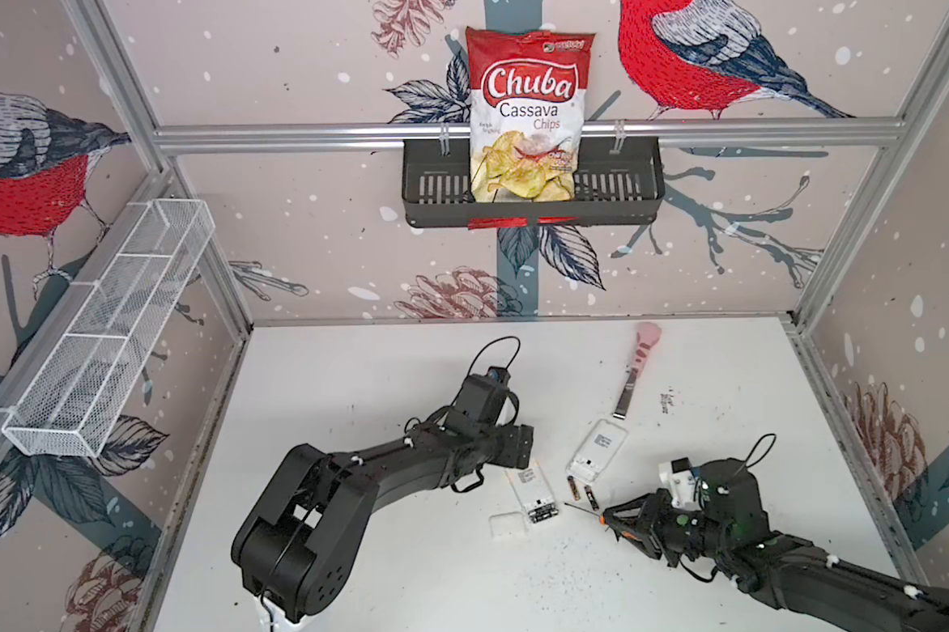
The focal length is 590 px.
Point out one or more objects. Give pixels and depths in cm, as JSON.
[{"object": "white battery cover", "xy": [510, 523], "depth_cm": 93.8}, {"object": "red cassava chips bag", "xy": [529, 92], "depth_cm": 84.3}, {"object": "white mesh wire tray", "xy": [64, 413], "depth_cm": 70.2}, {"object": "black wire basket shelf", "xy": [622, 180], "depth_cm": 96.5}]
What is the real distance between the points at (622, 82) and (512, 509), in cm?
69.8
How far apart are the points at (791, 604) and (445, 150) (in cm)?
78.9
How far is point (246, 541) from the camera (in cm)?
52.2
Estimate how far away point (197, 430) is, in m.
1.124
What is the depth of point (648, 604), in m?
0.865
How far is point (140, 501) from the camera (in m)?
0.944
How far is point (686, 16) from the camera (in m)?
0.854
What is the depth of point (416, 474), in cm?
64.0
